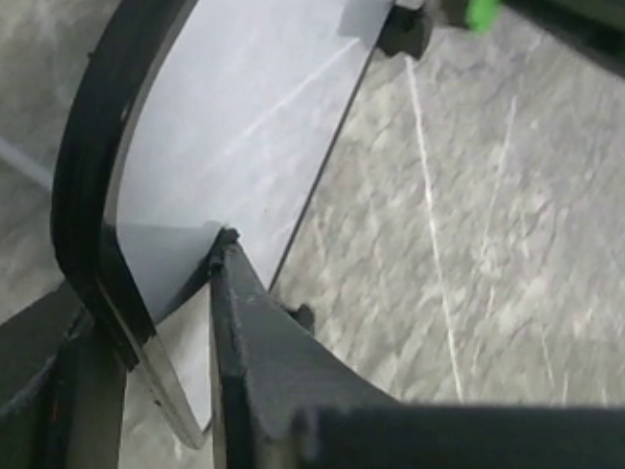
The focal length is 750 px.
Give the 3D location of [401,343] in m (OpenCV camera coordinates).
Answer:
(0.039, 0.049, 0.355)

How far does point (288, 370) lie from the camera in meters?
0.09

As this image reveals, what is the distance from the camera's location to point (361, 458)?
0.04 meters

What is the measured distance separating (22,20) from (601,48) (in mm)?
201

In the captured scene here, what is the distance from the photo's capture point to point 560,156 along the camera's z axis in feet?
1.48

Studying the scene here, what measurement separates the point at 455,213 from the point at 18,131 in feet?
0.74

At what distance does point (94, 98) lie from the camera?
8.8cm

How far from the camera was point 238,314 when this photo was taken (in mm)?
102

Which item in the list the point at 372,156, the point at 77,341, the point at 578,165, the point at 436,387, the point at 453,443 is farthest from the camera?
the point at 578,165

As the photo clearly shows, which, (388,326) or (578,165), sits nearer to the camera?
(388,326)

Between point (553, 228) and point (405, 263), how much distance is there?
125 millimetres

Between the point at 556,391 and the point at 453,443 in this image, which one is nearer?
the point at 453,443

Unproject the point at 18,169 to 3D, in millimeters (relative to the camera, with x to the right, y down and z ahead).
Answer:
(-96, -21, 234)

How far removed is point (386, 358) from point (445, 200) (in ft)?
0.28

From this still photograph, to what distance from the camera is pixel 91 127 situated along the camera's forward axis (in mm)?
88

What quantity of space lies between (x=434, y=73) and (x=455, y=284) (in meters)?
0.10

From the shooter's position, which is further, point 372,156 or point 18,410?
point 372,156

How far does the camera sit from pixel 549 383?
43.4cm

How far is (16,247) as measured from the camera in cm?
23.3

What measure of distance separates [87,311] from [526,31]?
38.5 cm

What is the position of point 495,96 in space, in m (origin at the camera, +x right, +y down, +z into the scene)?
(0.097, -0.074, 0.413)

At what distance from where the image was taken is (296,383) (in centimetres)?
8.1

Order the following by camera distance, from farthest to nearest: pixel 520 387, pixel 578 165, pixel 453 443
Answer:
pixel 578 165 > pixel 520 387 > pixel 453 443
